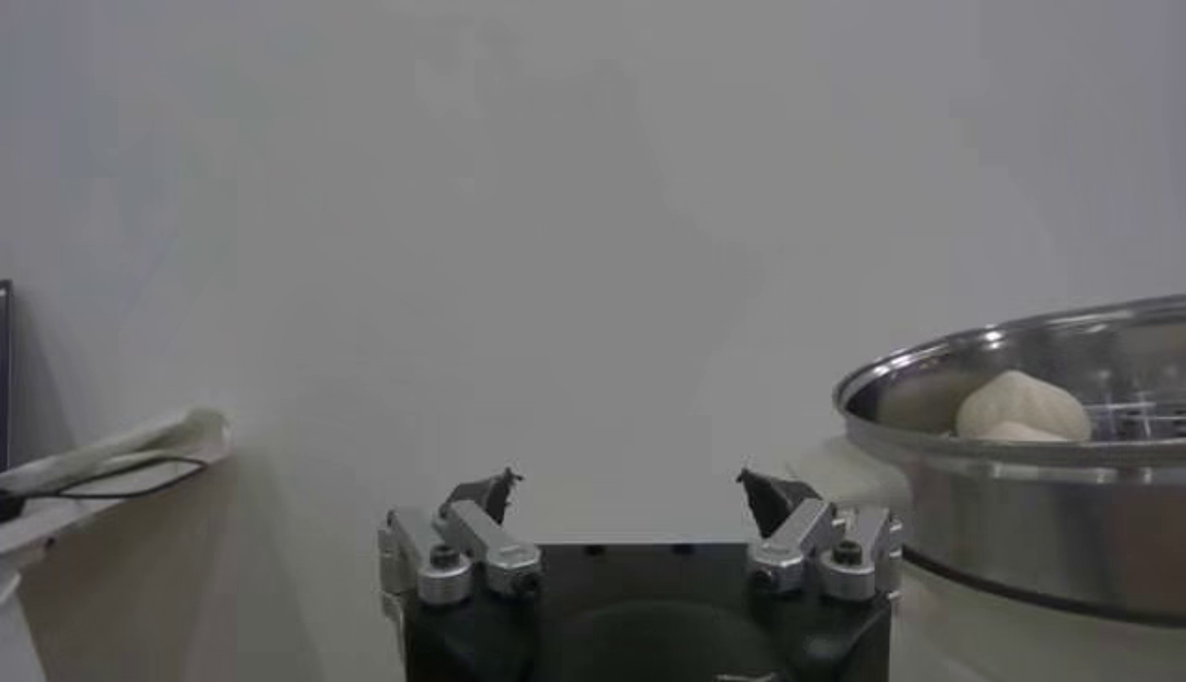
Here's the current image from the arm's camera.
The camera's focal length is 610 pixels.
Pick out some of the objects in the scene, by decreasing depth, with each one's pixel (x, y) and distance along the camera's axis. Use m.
white steamed bun: [1018, 397]; 0.401 m
metal steamer pot: [1097, 527]; 0.241 m

